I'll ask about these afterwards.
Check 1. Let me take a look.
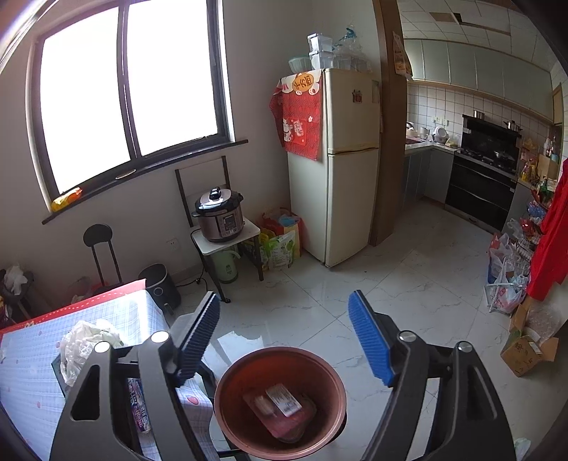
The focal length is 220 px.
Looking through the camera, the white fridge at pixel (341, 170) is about 1.23 m away.
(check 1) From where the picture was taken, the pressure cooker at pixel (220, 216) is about 1.17 m away.
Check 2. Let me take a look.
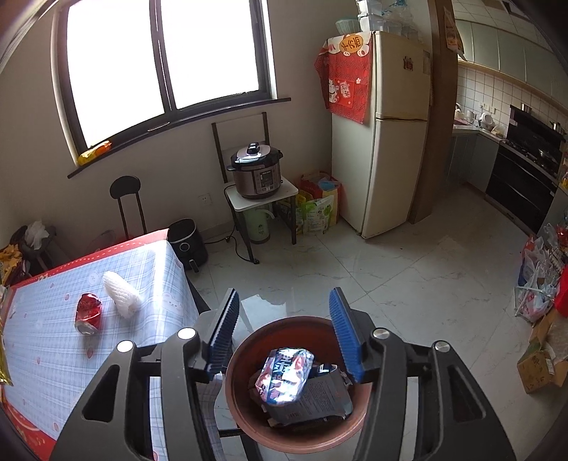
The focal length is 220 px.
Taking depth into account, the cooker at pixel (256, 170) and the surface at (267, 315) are 0.78 m apart.
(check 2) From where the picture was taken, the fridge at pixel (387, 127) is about 0.98 m away.
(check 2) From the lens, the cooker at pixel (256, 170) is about 1.09 m away.
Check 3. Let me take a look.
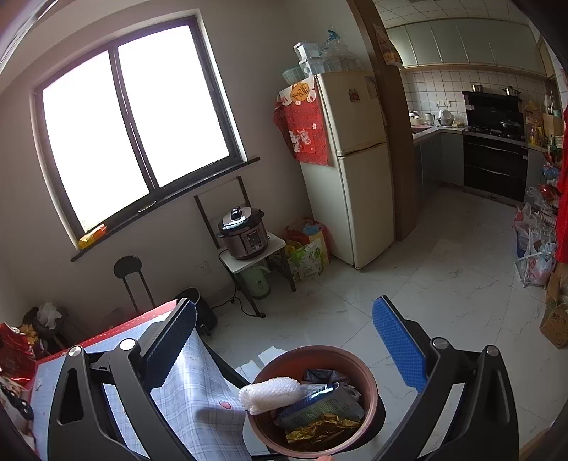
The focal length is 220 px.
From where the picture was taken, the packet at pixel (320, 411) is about 0.33 m away.
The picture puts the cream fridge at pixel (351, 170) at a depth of 1.22 m.
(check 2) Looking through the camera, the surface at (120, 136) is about 1.02 m away.
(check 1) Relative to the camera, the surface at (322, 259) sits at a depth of 1.64 m.
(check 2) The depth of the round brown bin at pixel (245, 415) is 0.27 m.
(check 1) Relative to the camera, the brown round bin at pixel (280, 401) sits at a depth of 0.46 m.
